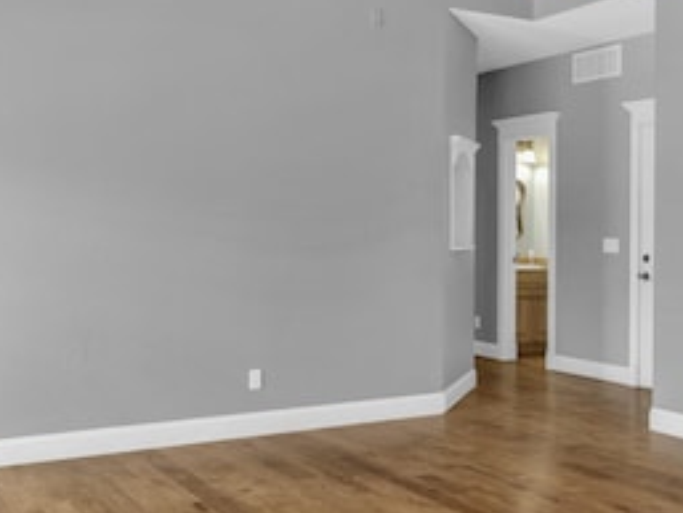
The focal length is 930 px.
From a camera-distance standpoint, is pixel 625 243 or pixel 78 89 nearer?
pixel 78 89

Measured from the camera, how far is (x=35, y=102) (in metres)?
5.00

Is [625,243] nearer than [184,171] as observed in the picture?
No

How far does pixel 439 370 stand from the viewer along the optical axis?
20.6 feet

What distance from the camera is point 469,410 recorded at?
6.40 meters

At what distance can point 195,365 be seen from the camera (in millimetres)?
5497

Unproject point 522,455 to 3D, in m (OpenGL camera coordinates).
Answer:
(1.02, -1.12, -5.20)

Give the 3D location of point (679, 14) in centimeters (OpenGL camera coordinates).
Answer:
(204, 146, -548)

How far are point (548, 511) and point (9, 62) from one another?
353cm

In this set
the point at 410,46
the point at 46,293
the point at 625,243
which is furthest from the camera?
the point at 625,243

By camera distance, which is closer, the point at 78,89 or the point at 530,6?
the point at 78,89

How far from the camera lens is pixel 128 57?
17.2 feet

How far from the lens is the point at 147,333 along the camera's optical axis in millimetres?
5348

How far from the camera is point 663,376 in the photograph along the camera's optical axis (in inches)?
223

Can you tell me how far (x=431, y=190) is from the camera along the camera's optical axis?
6242 mm

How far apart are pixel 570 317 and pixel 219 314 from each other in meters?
3.65

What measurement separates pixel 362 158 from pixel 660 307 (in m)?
2.09

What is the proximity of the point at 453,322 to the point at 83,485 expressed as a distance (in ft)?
9.36

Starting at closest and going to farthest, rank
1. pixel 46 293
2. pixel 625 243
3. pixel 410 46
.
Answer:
pixel 46 293
pixel 410 46
pixel 625 243

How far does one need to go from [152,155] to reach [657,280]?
10.3 ft

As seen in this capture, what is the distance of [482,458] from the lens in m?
5.15

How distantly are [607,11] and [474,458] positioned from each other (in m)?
3.20

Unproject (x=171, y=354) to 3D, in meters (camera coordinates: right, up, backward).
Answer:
(-0.97, -0.56, -5.42)
